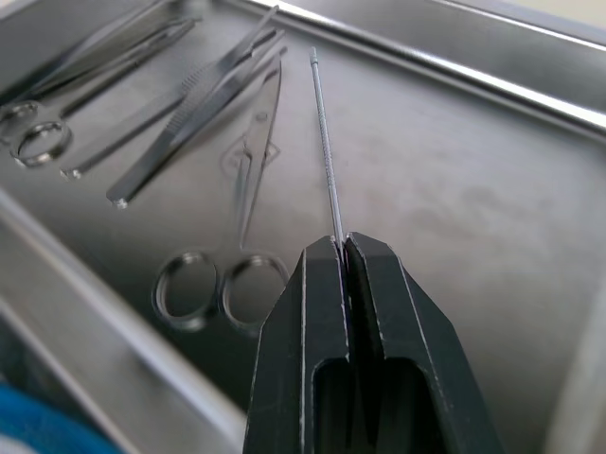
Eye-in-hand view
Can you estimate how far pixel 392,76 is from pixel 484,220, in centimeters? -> Estimated: 8.3 cm.
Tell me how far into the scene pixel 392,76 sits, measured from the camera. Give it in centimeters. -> 17.0 cm or so.
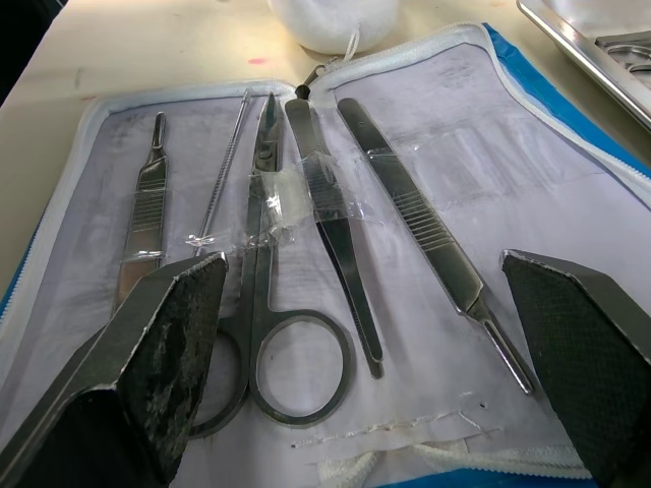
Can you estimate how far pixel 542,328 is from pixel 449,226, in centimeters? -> Estimated: 3.6 cm.
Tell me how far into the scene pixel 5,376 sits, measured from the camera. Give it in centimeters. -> 8.2 cm or so.
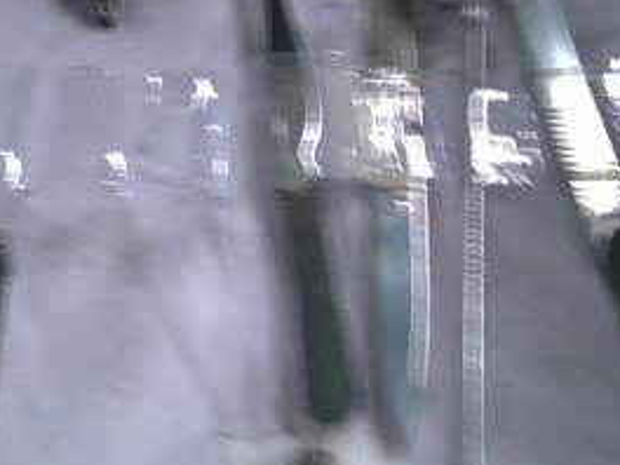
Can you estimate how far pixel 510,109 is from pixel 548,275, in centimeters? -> Estimated: 3.7 cm.
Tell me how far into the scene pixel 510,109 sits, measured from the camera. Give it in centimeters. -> 17.9 cm or so.
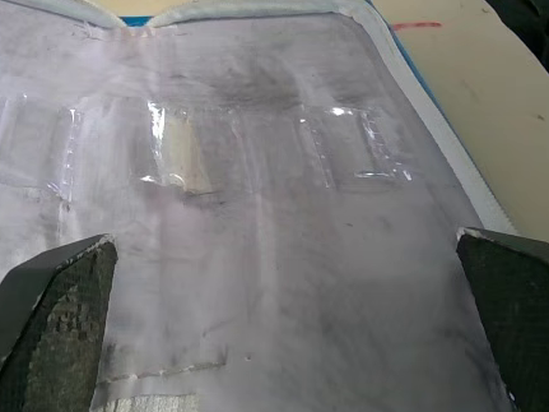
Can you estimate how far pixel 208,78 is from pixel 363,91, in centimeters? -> Estimated: 4.3 cm.
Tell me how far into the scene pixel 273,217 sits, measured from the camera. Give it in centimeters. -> 10.9 cm or so.
